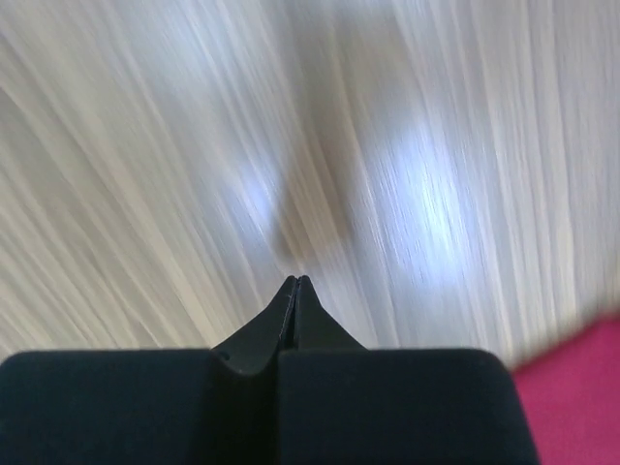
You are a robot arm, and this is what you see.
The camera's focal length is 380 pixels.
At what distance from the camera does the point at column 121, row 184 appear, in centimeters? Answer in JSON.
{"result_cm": 15.3}

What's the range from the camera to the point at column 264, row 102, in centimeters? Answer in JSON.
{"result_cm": 13.6}

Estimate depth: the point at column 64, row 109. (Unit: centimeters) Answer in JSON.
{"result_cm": 14.1}

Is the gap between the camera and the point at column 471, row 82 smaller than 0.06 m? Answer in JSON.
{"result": false}

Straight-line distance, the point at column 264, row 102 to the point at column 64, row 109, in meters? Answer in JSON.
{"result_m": 0.076}

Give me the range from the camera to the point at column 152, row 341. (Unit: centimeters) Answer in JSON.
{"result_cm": 19.1}

